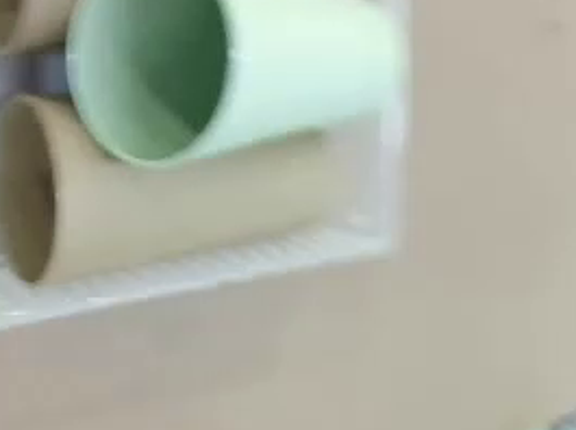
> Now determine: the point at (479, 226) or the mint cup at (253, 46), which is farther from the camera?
The point at (479, 226).
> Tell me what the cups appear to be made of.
Smooth plastic, it seems.
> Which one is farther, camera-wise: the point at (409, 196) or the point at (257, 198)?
The point at (409, 196).
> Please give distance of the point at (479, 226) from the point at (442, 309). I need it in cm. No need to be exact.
7 cm.
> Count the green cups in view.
There is one green cup.
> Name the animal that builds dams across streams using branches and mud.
The beaver.
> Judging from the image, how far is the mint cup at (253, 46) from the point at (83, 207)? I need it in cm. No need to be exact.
10 cm.
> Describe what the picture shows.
A pale green cup and tan cups lie on their sides in a white container on a plain beige surface.
